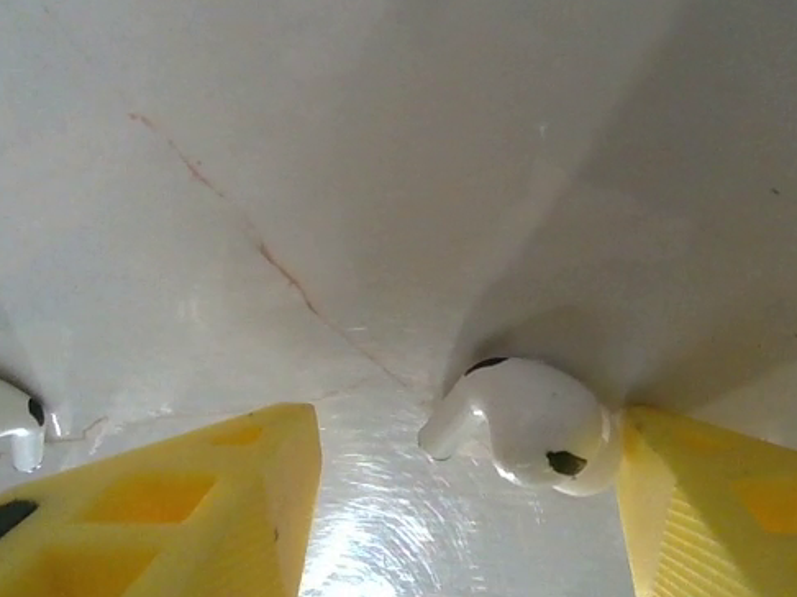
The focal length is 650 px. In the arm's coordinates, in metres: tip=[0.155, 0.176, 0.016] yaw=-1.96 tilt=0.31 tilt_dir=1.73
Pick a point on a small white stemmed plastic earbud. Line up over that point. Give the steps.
Small white stemmed plastic earbud: at (555, 435)
Going straight down, the gripper lands at: (468, 435)
Error right in the image: about 0.012 m
Error up in the image: about 0.009 m
Image right, in the arm's axes = (cos(yaw), sin(yaw)) = (cos(-1.96), sin(-1.96)) = (-0.379, -0.925)
Image up, in the arm's axes = (-sin(yaw), cos(yaw)) = (0.925, -0.379)
Move = error right * image right + error up * image up = 0.012 * (-0.379, -0.925) + 0.009 * (0.925, -0.379) = (0.004, -0.015) m
New position = tip + move = (0.155, 0.176) + (0.004, -0.015) = (0.159, 0.161) m
Length of the move = sqrt(0.004^2 + (-0.015)^2) = 0.016 m
Lined up already (within 0.02 m)? 0.016 < 0.02, so yes
